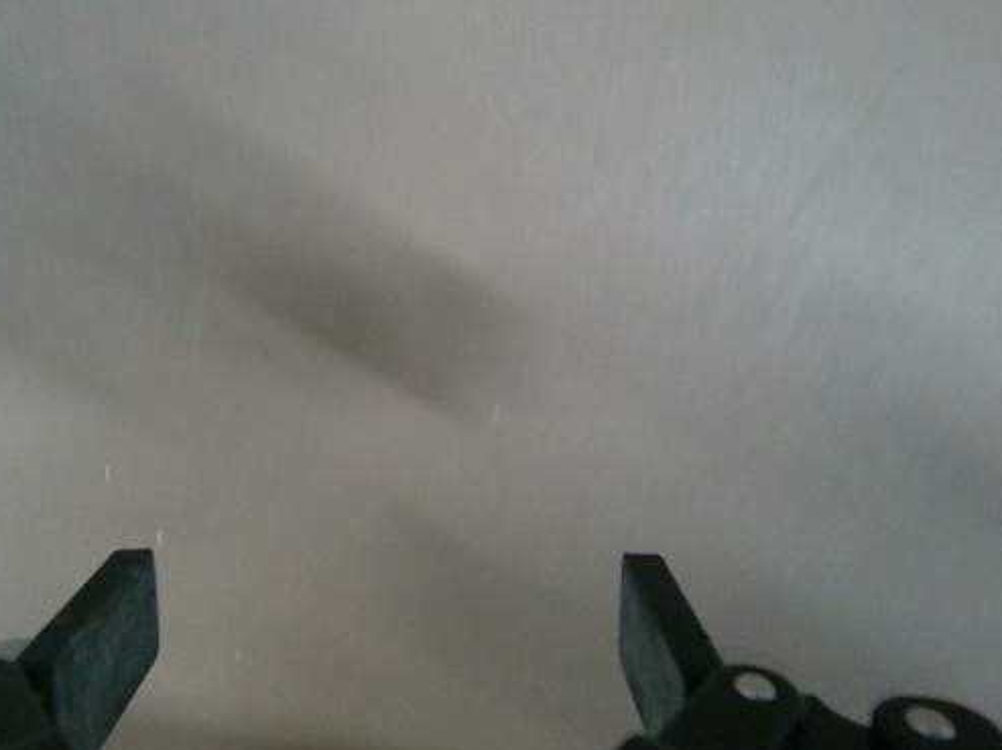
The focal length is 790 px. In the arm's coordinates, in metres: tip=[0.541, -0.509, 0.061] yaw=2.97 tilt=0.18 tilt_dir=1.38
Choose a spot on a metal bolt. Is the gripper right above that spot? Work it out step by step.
Metal bolt: at (925, 718)
Where the gripper would land: (401, 456)
Offset right in the image ≈ 0.070 m
Offset up in the image ≈ 0.027 m (measured in the arm's xy plane; from this camera angle, the point appears below the landing spot)
Image right, in the arm's axes = (cos(yaw), sin(yaw)) = (cos(2.97), sin(2.97)) = (-0.985, 0.171)
Image up, in the arm's axes = (-sin(yaw), cos(yaw)) = (-0.171, -0.985)
Move = offset right * image right + offset up * image up = 0.070 * (-0.985, 0.171) + 0.027 * (-0.171, -0.985) = (-0.074, -0.015) m
Goal = tip + move = (0.541, -0.509) + (-0.074, -0.015) = (0.467, -0.524) m
Distance to move = sqrt((-0.074)^2 + (-0.015)^2) = 0.076 m
Lined up (within 0.02 m)? 0.076 >= 0.02, so no
